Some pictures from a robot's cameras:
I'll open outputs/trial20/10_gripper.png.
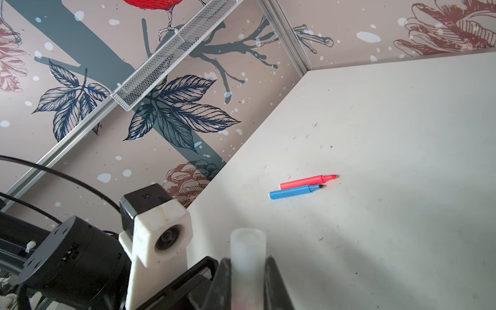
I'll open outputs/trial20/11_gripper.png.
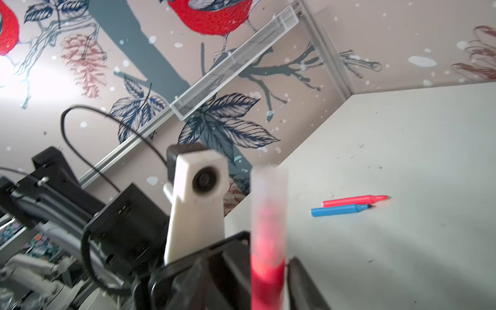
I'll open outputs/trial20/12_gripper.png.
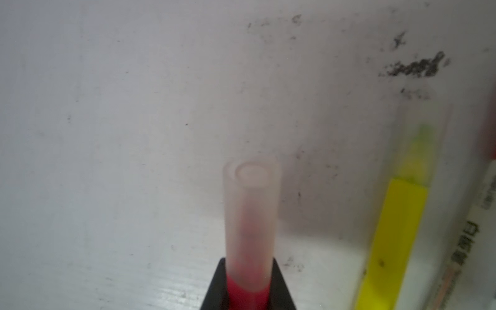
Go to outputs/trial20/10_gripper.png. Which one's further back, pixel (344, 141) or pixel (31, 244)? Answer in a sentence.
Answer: Pixel (344, 141) is further.
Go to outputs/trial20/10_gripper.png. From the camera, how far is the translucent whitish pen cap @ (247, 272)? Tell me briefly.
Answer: Somewhere near 0.084 m.
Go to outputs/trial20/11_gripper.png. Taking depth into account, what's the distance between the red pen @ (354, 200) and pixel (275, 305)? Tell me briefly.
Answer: About 0.364 m apart.
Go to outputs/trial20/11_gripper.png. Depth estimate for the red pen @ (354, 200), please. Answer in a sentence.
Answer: The depth is 0.402 m.
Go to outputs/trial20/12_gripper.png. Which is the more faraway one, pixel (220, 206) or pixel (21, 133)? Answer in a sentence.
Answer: That would be pixel (21, 133).
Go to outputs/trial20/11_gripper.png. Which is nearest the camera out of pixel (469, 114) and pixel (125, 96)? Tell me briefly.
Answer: Pixel (469, 114), by the look of it.
